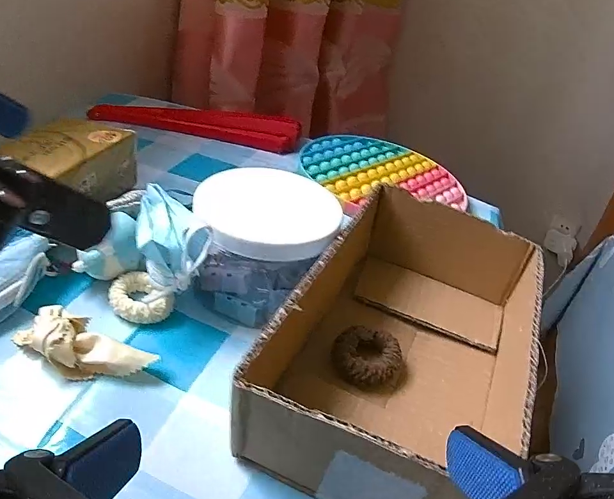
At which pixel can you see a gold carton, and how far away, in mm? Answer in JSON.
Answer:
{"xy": [81, 147], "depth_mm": 365}

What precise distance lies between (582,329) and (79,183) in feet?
3.155

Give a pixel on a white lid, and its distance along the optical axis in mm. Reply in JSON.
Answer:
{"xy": [267, 211], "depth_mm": 305}

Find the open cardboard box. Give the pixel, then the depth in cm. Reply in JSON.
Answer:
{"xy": [313, 288], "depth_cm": 27.1}

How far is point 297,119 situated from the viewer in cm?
79.9

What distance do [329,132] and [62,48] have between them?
52.1cm

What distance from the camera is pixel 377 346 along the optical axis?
0.304 meters

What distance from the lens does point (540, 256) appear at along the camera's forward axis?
0.325m

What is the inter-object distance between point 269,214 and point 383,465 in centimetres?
17.3

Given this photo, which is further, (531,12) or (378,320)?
(531,12)

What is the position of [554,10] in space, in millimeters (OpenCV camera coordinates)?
(591, -599, 937)

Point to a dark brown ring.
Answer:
[367, 358]

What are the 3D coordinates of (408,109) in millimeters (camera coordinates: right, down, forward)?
(264, -374, 1203)

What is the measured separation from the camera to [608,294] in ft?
2.724

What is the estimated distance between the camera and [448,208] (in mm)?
355

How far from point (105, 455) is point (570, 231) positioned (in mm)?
1325

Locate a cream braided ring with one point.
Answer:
[135,297]

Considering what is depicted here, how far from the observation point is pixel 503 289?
1.202 feet

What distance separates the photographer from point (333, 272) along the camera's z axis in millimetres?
306

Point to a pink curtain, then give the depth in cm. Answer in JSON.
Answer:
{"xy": [286, 25], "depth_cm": 69.5}

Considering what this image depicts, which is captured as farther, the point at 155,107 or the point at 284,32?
the point at 284,32

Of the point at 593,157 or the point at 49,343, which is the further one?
the point at 593,157

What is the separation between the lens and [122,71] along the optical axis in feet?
2.172
